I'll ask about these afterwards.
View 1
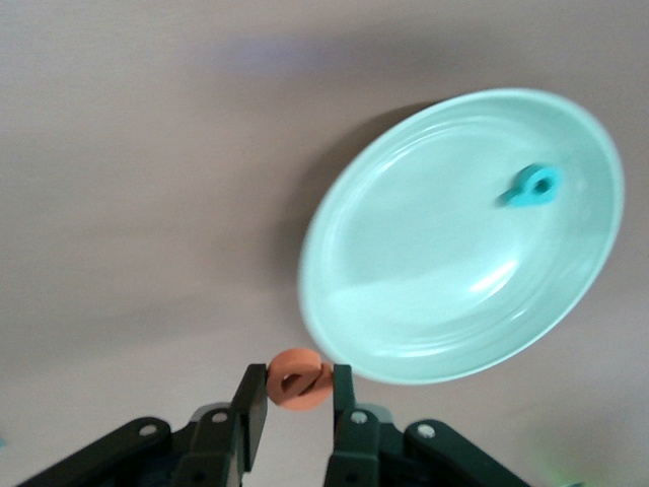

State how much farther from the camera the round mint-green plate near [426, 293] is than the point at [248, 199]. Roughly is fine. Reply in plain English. The additional distance from the camera to the round mint-green plate near [426, 293], beyond the point at [248, 199], is 50 mm.
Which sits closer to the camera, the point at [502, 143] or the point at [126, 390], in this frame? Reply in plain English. Out of the point at [502, 143] and the point at [126, 390], closest to the camera is the point at [502, 143].
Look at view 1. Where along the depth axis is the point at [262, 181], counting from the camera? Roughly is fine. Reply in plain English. The distance between the lens and the point at [262, 181] is 213 mm.
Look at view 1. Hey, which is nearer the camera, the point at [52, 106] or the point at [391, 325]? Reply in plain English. The point at [52, 106] and the point at [391, 325] differ in depth, and the closer of them is the point at [52, 106].
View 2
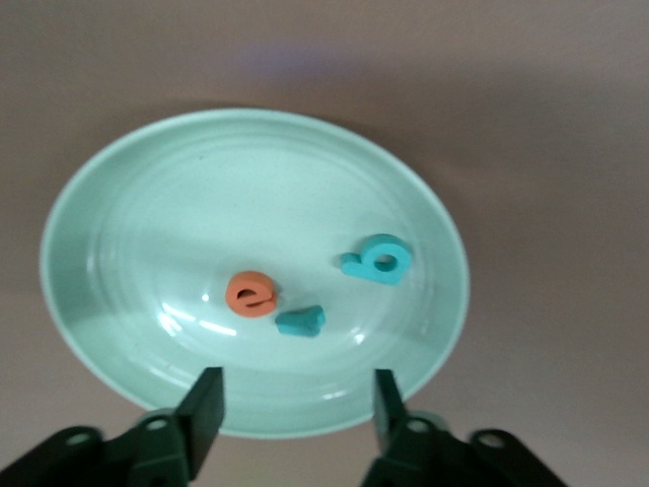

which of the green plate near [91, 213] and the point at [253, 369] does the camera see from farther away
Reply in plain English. Of the green plate near [91, 213] and the point at [253, 369], the one farther from the camera is the point at [253, 369].
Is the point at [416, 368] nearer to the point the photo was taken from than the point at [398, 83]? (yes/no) no
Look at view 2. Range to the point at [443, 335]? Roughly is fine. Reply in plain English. The picture puts the point at [443, 335] at a depth of 203 mm.
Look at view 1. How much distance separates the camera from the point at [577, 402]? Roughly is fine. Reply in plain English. From the lens, the point at [577, 402] is about 376 mm away.
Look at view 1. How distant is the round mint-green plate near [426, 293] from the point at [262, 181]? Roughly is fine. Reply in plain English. The real-world distance between the point at [262, 181] and the round mint-green plate near [426, 293] is approximately 135 mm.
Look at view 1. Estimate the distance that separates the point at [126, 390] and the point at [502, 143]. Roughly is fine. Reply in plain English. Measured point to point, the point at [126, 390] and the point at [502, 143] are 292 mm apart.
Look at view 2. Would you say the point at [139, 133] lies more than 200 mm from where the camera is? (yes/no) no
